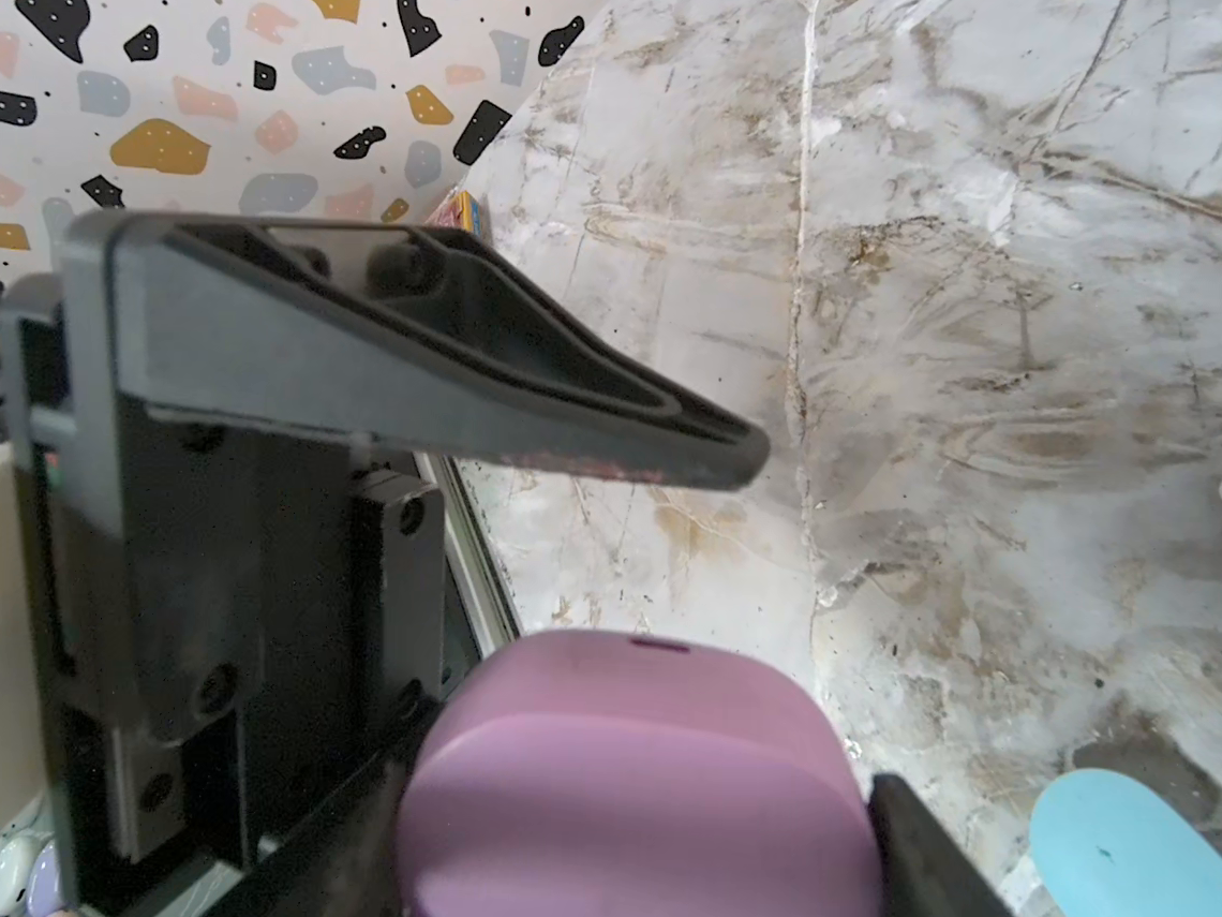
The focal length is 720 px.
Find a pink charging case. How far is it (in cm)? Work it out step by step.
Pixel: (636, 842)
Endpoints: (402, 800), (879, 862)
Size in pixels = √((879 - 402)² + (862 - 800)²) = 481 px
True size ≈ 5.6 cm
Distance from the camera = focal length × true size / size in pixels = 720 × 5.6 / 481 = 8.4 cm
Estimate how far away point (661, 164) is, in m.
0.443
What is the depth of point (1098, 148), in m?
0.293
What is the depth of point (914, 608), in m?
0.270
